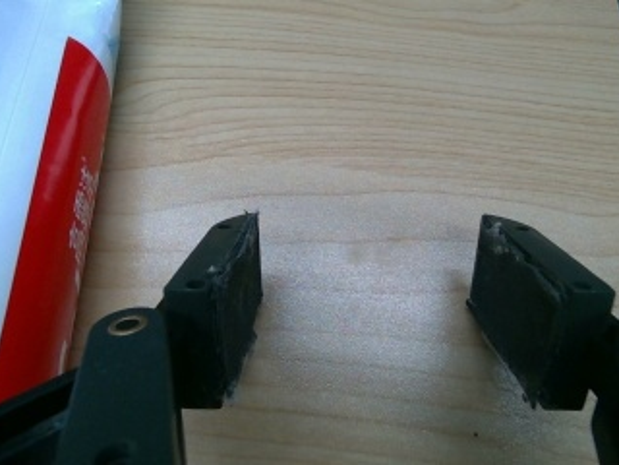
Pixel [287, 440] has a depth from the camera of 3.7 inches.
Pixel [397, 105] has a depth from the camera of 5.5 inches.
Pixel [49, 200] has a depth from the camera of 3.8 inches.
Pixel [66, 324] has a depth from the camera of 3.7 inches.
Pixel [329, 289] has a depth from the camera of 4.3 inches.
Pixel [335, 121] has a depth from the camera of 5.4 inches.
